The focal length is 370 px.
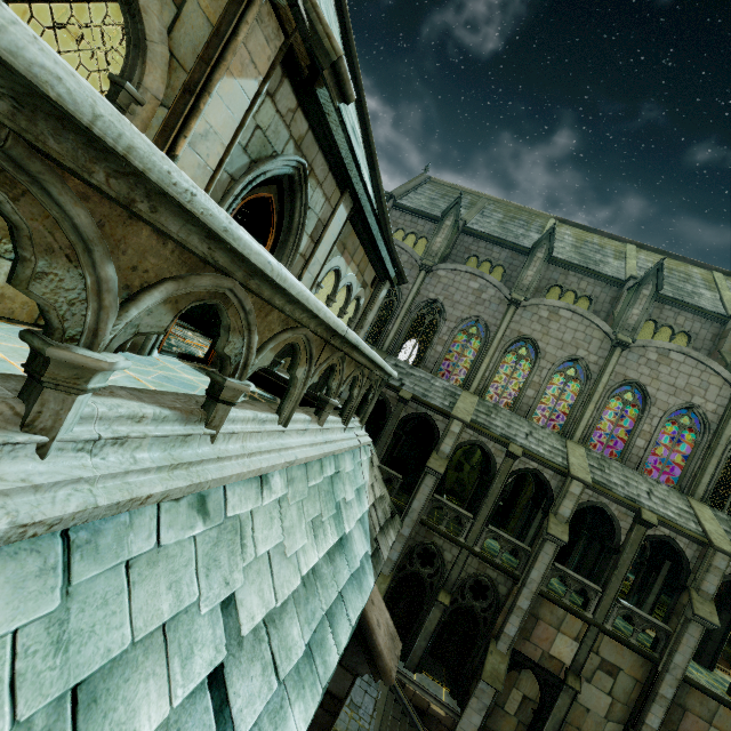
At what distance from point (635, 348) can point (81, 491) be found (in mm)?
24933

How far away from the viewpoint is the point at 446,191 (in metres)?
31.9

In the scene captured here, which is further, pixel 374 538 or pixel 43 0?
pixel 43 0

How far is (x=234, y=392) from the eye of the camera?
2.25m

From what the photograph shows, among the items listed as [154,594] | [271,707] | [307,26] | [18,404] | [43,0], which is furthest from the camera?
[43,0]

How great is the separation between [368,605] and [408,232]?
2720cm

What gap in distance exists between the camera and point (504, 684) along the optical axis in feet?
54.7

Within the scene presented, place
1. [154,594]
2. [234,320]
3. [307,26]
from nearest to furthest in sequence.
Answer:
[154,594] < [234,320] < [307,26]

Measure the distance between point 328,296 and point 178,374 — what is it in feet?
15.2

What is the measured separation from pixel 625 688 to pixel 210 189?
2346 centimetres

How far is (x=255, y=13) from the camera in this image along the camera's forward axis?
3635mm

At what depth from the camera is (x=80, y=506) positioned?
1.36m

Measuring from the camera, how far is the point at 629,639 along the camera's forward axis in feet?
51.9

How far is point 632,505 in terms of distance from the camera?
16734 millimetres

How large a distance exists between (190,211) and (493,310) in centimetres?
2289

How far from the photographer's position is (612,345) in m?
20.2

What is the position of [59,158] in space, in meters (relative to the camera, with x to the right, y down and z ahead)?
(-0.84, -0.57, 1.00)

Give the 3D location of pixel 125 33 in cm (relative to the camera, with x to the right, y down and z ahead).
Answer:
(-199, -275, 303)

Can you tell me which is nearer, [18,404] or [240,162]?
[18,404]

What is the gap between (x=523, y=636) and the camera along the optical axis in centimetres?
1678

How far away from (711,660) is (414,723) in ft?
47.6

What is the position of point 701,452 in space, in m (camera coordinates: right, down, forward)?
(17.40, 4.52, 18.91)
